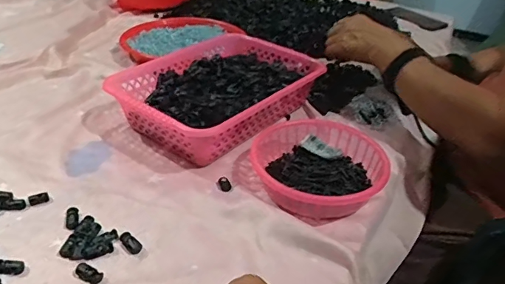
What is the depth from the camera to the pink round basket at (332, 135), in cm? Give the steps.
Edge pixels: (252, 168), (391, 168)
Physical size parallel to the image plane ≈ 18.1 cm
Apparent size = 391 - 252 = 139 px
Focal length ≈ 450 px
Distance = focal length × physical size / apparent size = 450 × 18.1 / 139 = 58.6 cm
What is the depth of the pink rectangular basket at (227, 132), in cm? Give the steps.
Edge pixels: (133, 128), (321, 62)
Physical size parallel to the image plane ≈ 32.0 cm
Apparent size = √((321 - 133)² + (128 - 62)²) = 199 px
Distance = focal length × physical size / apparent size = 450 × 32.0 / 199 = 72.4 cm
